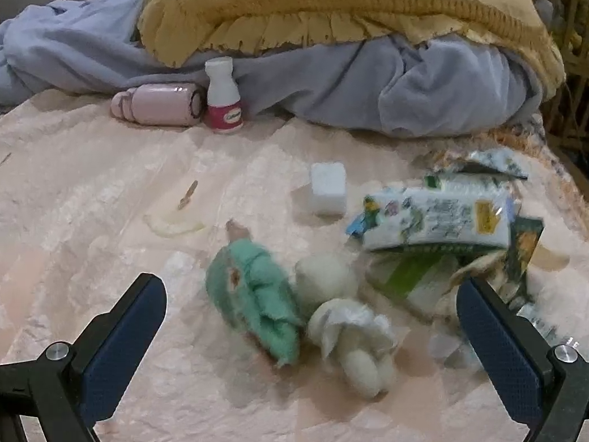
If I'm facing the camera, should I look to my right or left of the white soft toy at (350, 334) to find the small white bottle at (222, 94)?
right
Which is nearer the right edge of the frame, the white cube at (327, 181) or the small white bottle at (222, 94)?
the white cube
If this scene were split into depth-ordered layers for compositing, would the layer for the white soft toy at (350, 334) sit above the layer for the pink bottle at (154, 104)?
yes
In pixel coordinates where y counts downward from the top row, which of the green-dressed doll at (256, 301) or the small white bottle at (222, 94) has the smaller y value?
the small white bottle
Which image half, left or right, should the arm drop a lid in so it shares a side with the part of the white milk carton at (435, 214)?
right
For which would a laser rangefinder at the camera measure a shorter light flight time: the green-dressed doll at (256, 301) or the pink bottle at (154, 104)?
the green-dressed doll
